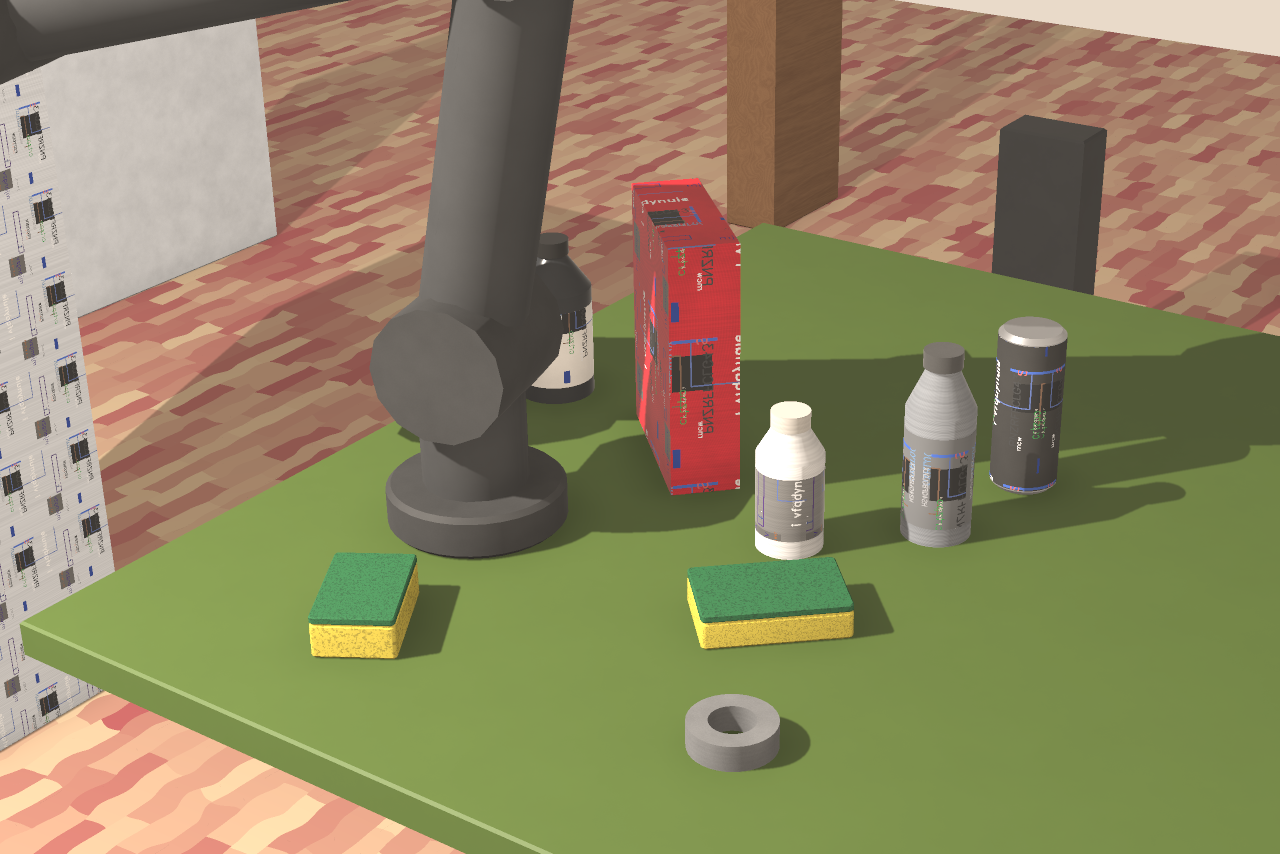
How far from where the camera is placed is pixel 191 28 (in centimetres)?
144.9

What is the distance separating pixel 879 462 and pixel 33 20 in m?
0.739

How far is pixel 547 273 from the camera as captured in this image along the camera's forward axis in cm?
177.2

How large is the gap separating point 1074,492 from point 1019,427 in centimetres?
7.7

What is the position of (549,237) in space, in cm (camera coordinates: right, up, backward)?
(-7.8, 16.3, -178.1)

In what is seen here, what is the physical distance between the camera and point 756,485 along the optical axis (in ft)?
5.079

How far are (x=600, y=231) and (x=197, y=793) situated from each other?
7.059 ft

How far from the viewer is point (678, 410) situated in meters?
1.618

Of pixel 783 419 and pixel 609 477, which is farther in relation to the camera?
pixel 609 477

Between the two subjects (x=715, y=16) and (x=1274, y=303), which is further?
(x=715, y=16)

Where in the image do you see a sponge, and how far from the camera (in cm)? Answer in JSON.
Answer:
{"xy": [769, 603], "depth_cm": 144.1}

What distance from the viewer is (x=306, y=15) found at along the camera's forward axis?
6.369 metres

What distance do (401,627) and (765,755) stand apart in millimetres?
290

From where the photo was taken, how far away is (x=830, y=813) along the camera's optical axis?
1.267m

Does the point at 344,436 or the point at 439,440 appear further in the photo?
the point at 344,436

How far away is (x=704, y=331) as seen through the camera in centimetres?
159.3

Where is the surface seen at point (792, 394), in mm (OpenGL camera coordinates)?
(134, 29, -1820)

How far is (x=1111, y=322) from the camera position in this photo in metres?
1.953
